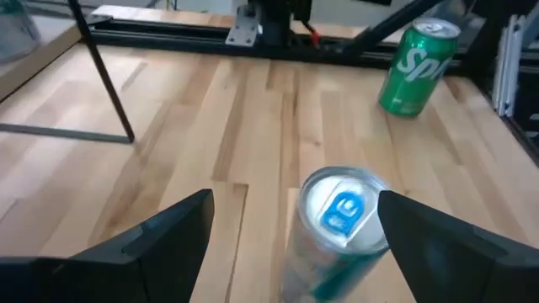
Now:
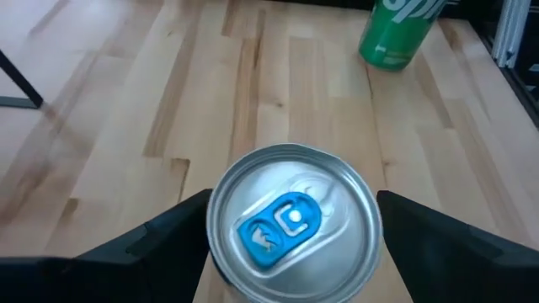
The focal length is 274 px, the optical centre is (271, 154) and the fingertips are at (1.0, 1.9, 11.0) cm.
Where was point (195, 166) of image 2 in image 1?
[253, 189]
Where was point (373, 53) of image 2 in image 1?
[391, 104]
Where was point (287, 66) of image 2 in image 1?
[320, 114]
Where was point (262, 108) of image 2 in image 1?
[302, 146]
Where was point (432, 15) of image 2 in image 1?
[437, 75]
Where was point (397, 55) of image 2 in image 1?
[411, 105]
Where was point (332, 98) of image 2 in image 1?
[359, 139]
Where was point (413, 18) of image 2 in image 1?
[422, 78]
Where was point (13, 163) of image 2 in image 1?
[115, 184]
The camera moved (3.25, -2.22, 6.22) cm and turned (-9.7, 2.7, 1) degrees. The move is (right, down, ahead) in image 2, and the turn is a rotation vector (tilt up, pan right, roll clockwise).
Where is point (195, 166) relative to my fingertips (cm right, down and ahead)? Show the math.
Match in image 1: (253, 189)
Lens distortion: small
Corrected for the turn = (253, 189) rotated by (9.7, -2.7, -1) degrees = (240, 143)
Disparity in x = 240 − 195 = 45 px
Pixels from centre = 240 − 271 = -31 px
Depth = (focal length × move right − pixels from centre × move ahead) ÷ disparity = (274 × 3.25 − (-31) × 6.22) ÷ 45 = (890.5 − (-192.82)) ÷ 45 = 1083.32 ÷ 45 = 24.1 cm
Right of the camera = (x − centre x) × depth ÷ focal length = (195 − 271) × 24.1 ÷ 274 = -6.7 cm
Down from the camera = (y − centre y) × depth ÷ focal length = (166 − 154) × 24.1 ÷ 274 = 1.1 cm
From the fingertips = (right, down, depth) − fingertips = (-6.7, 1.1, 24.1) − (1.0, 1.9, 11.0) = (-7.7, -0.8, 13.1) cm
Would the fingertips close on that exact spot? no
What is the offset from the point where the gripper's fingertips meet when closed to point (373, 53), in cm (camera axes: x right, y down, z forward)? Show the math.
Match in image 1: (391, 104)
Lens distortion: small
Corrected for the turn = (391, 104) rotated by (9.7, -2.7, -1) degrees = (380, 53)
Disparity in x = 380 − 373 = 7 px, too small to triangulate
Depth ≈ 31.5 cm
Right of the camera = (x − centre x) × depth ÷ focal length = (373 − 271) × 31.5 ÷ 274 = 11.7 cm
Down from the camera = (y − centre y) × depth ÷ focal length = (53 − 154) × 31.5 ÷ 274 = -11.6 cm
From the fingertips = (right, down, depth) − fingertips = (11.7, -11.6, 31.5) − (1.0, 1.9, 11.0) = (10.7, -13.5, 20.5) cm
Would the fingertips close on that exact spot? no
